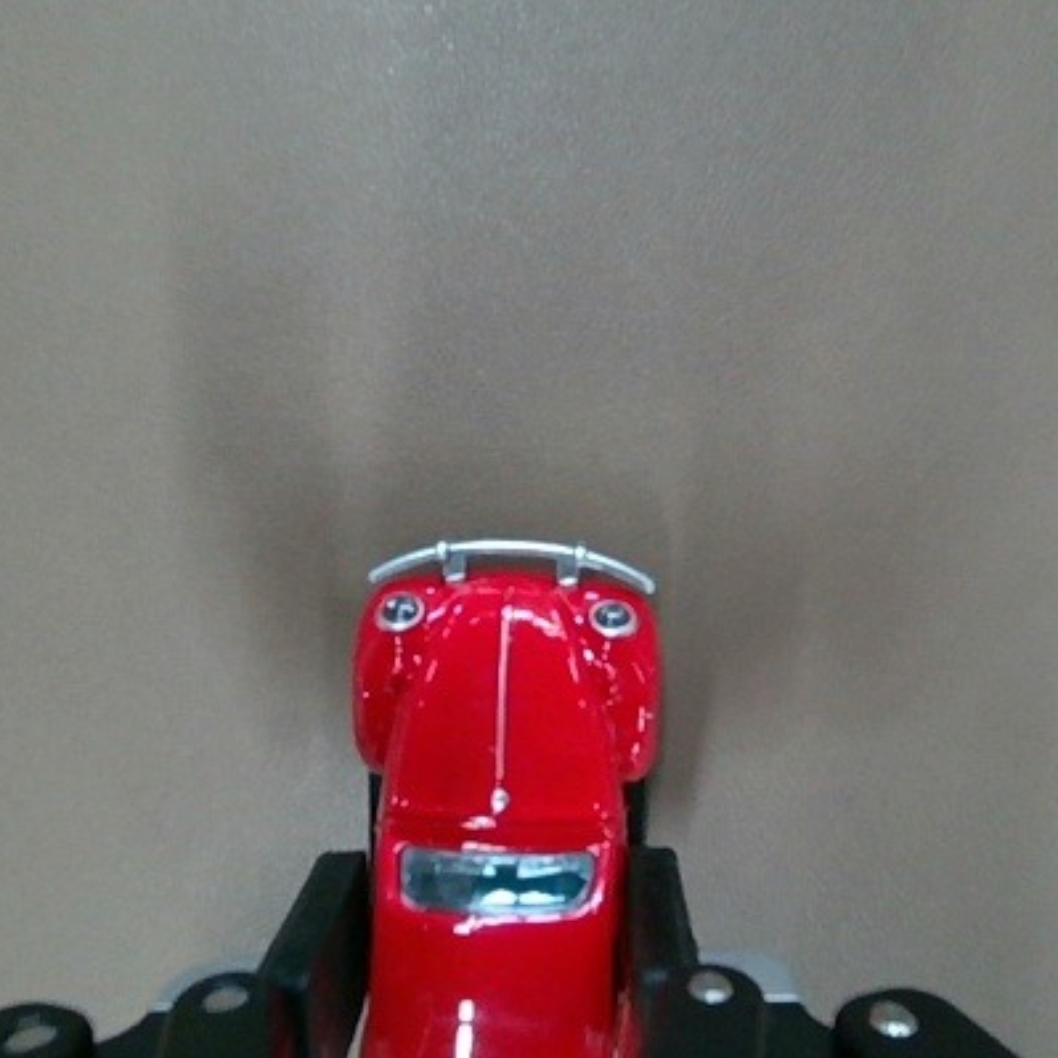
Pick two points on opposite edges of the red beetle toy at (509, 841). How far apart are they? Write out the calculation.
Physical size ~ 3.4 cm
Endpoints: (375, 841), (629, 841)
Size in pixels = 629 - 375 = 254 px
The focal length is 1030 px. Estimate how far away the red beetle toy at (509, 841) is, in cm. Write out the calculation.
Distance = focal length * physical size / size in pixels = 1030 * 3.4 / 254 = 13.8 cm
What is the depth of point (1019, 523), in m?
0.163
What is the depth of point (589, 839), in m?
0.135
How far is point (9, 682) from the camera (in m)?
0.168
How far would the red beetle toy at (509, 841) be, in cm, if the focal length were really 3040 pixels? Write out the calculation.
Distance = focal length * physical size / size in pixels = 3040 * 3.4 / 254 = 40.7 cm
